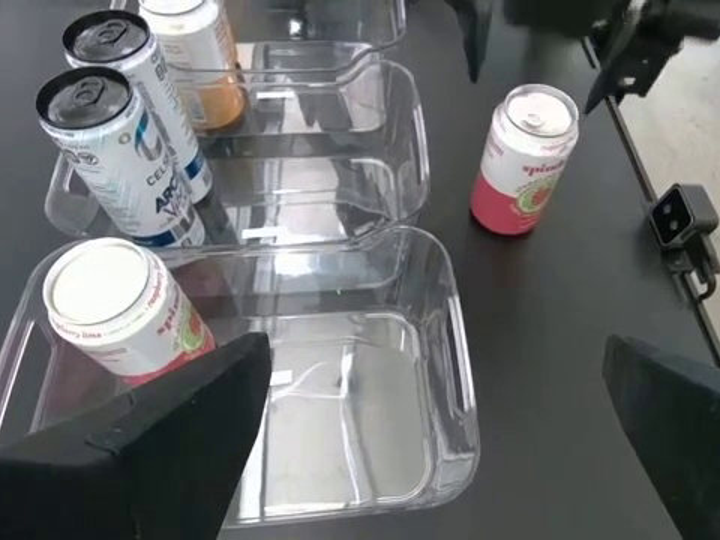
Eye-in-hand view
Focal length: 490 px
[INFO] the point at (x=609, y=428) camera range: 13in
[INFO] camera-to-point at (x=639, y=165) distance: 19in
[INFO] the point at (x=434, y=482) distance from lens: 13in
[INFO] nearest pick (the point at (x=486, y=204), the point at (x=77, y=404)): the point at (x=77, y=404)
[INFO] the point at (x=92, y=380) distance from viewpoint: 14in
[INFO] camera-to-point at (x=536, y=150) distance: 13in
